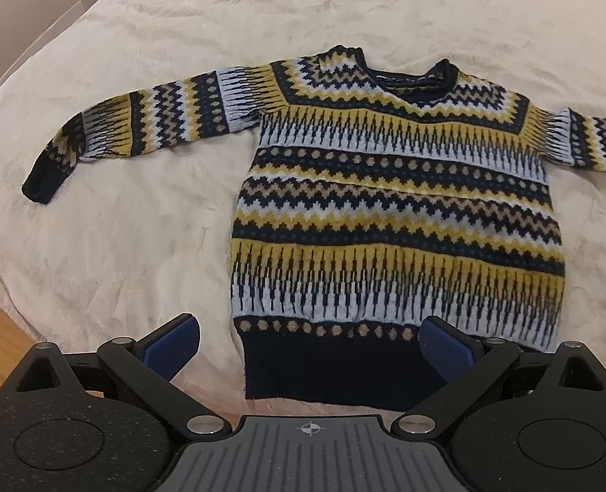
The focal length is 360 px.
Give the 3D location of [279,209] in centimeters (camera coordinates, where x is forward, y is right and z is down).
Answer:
(39.3, -2.6, -4.0)

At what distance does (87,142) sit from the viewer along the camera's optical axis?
0.445m

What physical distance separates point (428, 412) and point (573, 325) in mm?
397

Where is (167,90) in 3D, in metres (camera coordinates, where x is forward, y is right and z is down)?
(0.468, -0.202, -0.230)

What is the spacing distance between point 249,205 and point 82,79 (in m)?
0.478

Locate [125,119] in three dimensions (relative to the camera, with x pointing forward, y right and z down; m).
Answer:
(0.452, -0.259, -0.183)

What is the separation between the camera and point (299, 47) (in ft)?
1.740

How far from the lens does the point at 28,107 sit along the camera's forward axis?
1.695ft

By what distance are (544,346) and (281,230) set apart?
0.317 metres

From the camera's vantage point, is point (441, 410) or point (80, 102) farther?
point (80, 102)

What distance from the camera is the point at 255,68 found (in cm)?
48.5

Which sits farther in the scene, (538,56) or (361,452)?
(538,56)

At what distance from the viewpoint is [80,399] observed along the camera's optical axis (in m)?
0.062

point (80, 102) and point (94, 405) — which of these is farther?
point (80, 102)

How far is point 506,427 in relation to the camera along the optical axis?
5.5 centimetres

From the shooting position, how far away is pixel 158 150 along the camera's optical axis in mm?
450

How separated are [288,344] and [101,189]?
325 mm

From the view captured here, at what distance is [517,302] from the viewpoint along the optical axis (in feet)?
1.094

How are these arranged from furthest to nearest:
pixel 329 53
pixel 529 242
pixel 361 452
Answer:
pixel 329 53 → pixel 529 242 → pixel 361 452

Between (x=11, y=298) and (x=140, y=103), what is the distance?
0.335 metres

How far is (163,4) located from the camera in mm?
627

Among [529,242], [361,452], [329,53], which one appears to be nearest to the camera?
[361,452]

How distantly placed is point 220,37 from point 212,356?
0.538 m
